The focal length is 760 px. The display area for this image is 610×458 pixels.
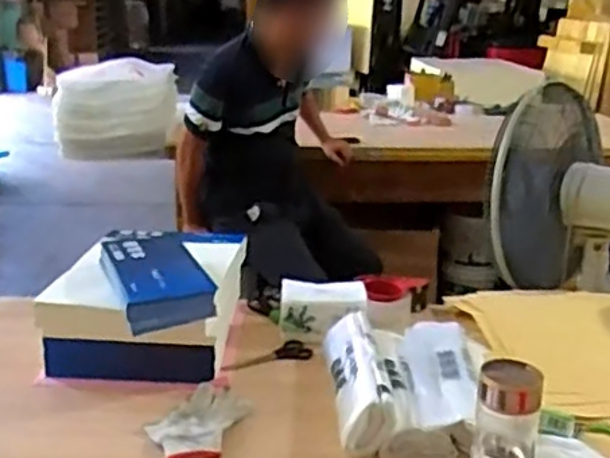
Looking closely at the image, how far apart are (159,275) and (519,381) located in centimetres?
52.5

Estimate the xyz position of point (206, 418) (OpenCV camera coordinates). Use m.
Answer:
(-0.131, 0.253, 1.007)

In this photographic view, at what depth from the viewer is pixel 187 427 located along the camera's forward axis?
3.219 feet

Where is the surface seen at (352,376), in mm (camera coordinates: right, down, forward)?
(63, 199, 1026)

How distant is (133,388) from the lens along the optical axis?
1074 mm

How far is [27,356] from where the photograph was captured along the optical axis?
1103mm

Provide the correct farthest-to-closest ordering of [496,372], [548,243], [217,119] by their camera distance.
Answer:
1. [217,119]
2. [548,243]
3. [496,372]

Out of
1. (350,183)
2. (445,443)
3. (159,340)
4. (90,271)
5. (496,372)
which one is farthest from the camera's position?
(350,183)

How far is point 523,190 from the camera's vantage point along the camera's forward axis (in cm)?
156.2

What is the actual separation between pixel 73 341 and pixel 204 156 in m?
1.164

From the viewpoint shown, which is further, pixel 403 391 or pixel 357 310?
pixel 357 310

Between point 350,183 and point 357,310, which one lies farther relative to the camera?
point 350,183

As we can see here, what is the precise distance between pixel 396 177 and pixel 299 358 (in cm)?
161.5

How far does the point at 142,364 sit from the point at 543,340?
0.621m

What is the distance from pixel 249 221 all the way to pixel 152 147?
2.037ft

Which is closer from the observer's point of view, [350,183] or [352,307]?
[352,307]

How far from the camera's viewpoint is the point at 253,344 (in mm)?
1240

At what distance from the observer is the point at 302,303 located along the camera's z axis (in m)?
1.230

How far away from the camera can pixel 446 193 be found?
9.279ft

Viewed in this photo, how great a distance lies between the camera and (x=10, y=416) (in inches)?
39.39

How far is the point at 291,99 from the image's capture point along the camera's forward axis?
226.5 centimetres

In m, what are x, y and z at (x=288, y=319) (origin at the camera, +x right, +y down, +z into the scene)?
(-0.026, 0.148, 1.232)

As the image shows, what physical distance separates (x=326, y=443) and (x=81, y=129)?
179.1cm
